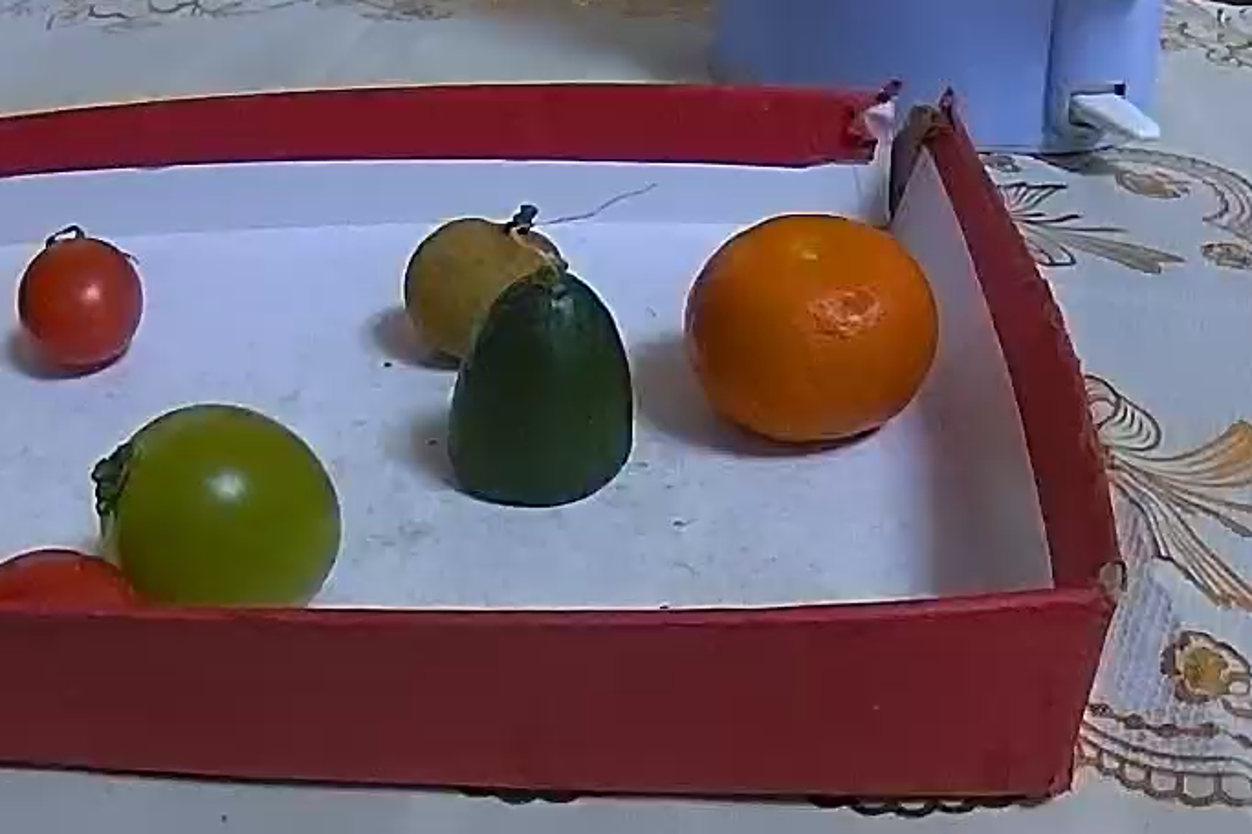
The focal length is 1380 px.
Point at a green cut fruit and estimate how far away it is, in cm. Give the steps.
Location: (539, 429)
Edge pixels: (540, 270), (540, 504)
Span in pixels = 504 - 270 = 234 px
Real span ≈ 3.9 cm
Distance from the camera = focal length × real span / span in pixels = 1380 × 3.9 / 234 = 23.0 cm
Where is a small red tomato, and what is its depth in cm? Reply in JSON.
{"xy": [81, 297], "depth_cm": 26.1}
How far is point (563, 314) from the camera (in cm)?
21.8
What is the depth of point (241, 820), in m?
0.175
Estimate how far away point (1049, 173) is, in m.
0.372
